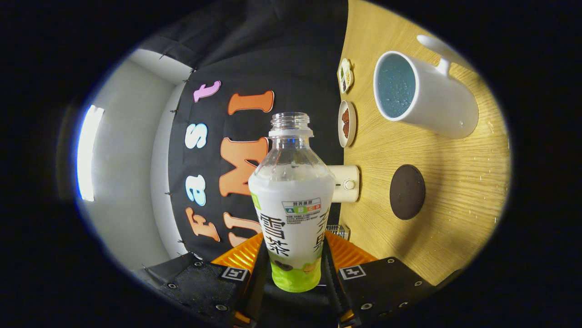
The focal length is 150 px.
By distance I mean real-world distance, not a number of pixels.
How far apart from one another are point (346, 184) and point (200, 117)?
104.7cm

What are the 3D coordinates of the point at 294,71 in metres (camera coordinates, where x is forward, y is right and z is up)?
(0.721, -0.007, 0.688)

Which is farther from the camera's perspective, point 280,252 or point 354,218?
point 354,218

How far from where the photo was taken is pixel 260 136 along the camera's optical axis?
0.745 metres

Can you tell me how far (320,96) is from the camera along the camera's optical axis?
701 mm

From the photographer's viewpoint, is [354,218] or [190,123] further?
[190,123]

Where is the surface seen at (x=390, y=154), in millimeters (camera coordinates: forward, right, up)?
(258, 192, 35)

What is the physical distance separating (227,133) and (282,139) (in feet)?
2.710

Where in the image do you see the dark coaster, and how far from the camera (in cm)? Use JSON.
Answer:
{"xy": [407, 192], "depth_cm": 18.9}

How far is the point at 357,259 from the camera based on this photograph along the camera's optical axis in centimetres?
8.1

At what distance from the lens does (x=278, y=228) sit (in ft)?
0.282

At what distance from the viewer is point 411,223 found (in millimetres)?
159

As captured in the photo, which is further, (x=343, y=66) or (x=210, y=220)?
(x=210, y=220)

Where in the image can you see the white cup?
(423, 93)

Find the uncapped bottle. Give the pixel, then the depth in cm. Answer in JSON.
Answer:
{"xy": [292, 205], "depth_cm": 7.9}

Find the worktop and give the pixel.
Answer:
(454, 218)

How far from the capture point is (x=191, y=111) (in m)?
0.878

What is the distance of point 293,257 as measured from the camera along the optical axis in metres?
0.094

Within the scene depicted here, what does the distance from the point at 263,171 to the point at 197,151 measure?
1.005m

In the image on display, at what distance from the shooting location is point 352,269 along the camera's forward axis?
65mm

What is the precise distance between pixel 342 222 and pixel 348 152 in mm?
355
